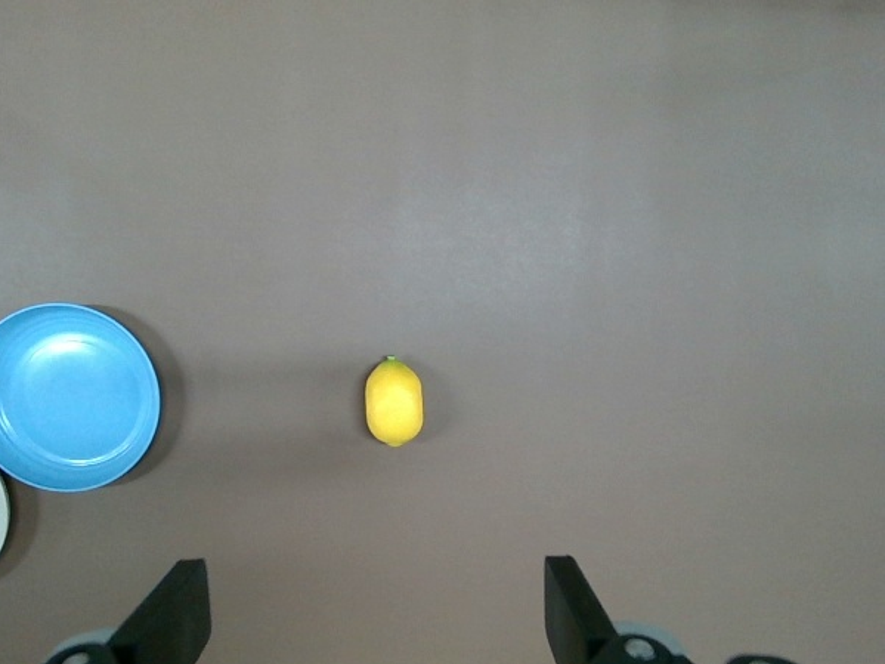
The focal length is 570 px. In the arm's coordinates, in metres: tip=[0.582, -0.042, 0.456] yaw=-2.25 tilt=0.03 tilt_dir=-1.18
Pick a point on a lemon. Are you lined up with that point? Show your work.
Lemon: pixel (393, 388)
Spot straight below the gripper: (395, 380)
Gap right in the image ≈ -0.002 m
Gap up in the image ≈ -0.007 m
Image right, in the arm's axes = (cos(yaw), sin(yaw)) = (cos(-2.25), sin(-2.25)) = (-0.628, -0.778)
Image up, in the arm's axes = (-sin(yaw), cos(yaw)) = (0.778, -0.628)
Move = gap right × image right + gap up × image up = -0.002 × (-0.628, -0.778) + (-0.007) × (0.778, -0.628) = (-0.004, 0.006) m
Target = tip + move = (0.582, -0.042) + (-0.004, 0.006) = (0.578, -0.036) m
Length of the move = √((-0.004)² + 0.006²) = 0.007 m
Lined up (within 0.02 m)? 0.007 < 0.02, so yes
